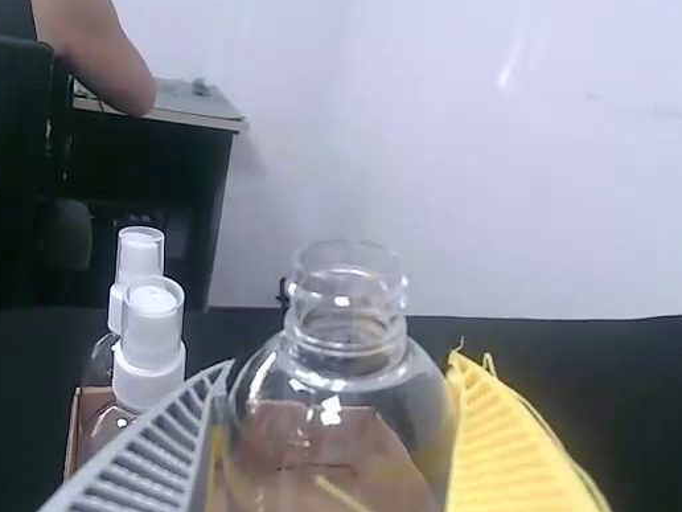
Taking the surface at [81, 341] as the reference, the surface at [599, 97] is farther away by 437 millimeters.
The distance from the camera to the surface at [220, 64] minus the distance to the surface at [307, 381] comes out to 1411 millimeters.
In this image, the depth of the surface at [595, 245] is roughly 864 millimeters.
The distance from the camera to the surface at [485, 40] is 1033 millimeters.
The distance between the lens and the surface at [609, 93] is 854 millimeters.
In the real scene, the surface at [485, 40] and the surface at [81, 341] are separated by 858 millimeters, point to point.
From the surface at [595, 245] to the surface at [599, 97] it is 209 millimeters.
